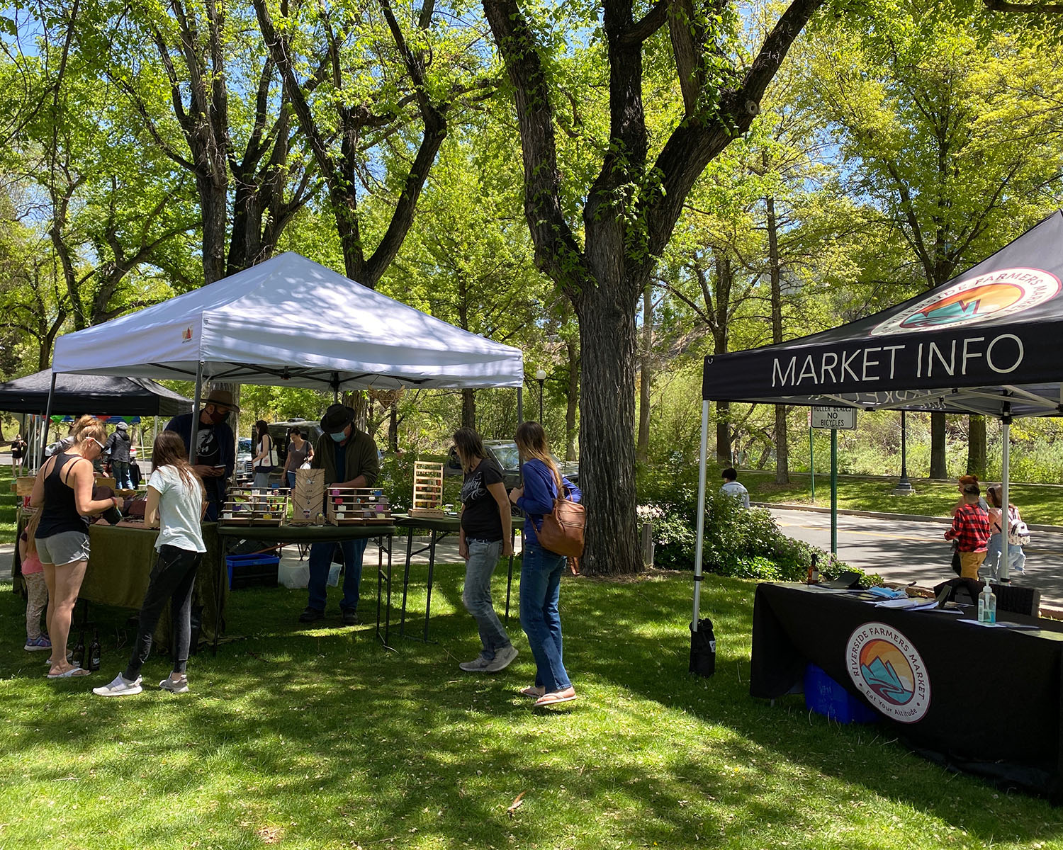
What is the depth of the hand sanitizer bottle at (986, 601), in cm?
473.8
